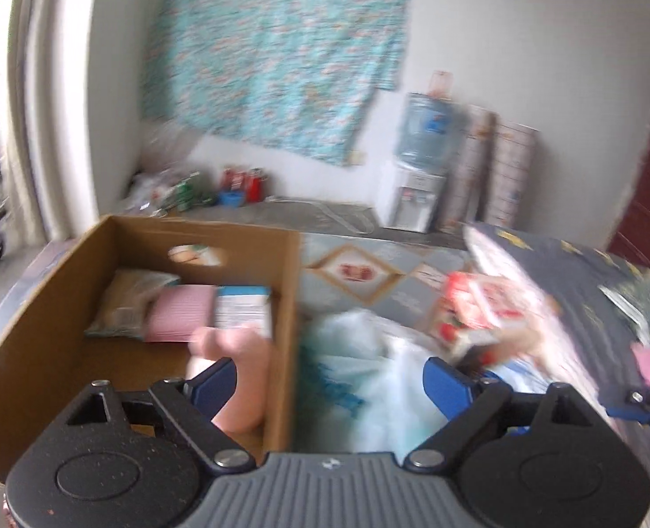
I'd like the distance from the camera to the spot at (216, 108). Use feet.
The depth is 5.2 ft.
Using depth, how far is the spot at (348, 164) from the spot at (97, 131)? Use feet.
Estimated: 4.5 ft.
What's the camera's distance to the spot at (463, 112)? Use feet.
Roughly 5.3 ft from the viewpoint.
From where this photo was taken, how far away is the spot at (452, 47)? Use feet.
Close to 4.8 ft.
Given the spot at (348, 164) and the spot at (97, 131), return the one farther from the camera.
It's the spot at (348, 164).
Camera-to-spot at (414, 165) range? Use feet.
Approximately 5.5 ft.
